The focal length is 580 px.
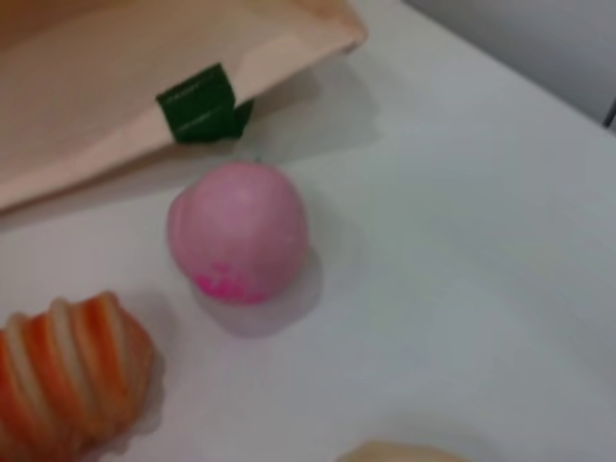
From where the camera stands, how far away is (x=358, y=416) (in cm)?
23.7

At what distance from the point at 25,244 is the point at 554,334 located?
0.254 metres

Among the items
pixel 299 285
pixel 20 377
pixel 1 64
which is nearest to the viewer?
pixel 20 377

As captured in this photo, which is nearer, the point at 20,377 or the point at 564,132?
the point at 20,377

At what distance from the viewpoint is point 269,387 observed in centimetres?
24.6

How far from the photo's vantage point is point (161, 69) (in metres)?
0.341

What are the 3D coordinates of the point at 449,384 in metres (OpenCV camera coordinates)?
(0.056, 0.063, 0.244)

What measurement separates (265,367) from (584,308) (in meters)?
0.145

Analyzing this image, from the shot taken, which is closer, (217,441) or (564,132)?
(217,441)

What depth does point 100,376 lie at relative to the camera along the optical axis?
21.9 centimetres

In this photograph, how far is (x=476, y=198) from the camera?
0.992 feet

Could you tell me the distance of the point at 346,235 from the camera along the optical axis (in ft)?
0.954

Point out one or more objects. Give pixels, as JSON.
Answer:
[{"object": "pastry", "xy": [396, 450]}]

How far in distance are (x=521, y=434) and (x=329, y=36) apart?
0.691 feet

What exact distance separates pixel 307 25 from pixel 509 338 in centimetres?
19.1

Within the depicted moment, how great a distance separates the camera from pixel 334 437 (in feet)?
0.765

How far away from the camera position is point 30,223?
0.301m

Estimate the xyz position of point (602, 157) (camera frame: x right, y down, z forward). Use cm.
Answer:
(15.4, -4.0, 31.6)
